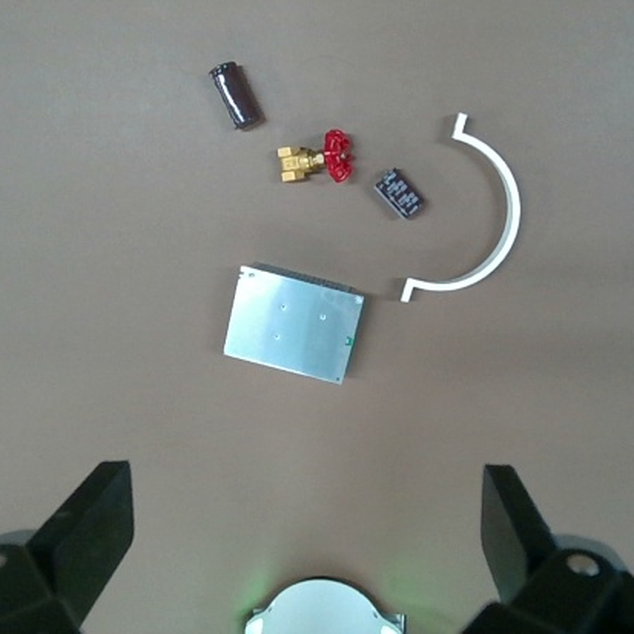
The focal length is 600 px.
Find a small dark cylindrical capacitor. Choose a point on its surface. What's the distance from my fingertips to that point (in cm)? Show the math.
Where the fingertips would meet: pixel (306, 496), depth ≈ 16.4 cm
Small dark cylindrical capacitor: pixel (227, 74), depth ≈ 58.9 cm
Forward = object depth − fingertip depth = 58.9 − 16.4 = 42.5 cm
Right of the fingertips ≈ -10.5 cm
Down from the fingertips ≈ -25.8 cm
Straight-line distance = √(forward² + right² + down²) = √(42.5² + (-10.5)² + (-25.8)²) = 50.8 cm
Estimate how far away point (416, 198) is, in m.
0.594
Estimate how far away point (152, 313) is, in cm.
66.3
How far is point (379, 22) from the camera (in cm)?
59.2
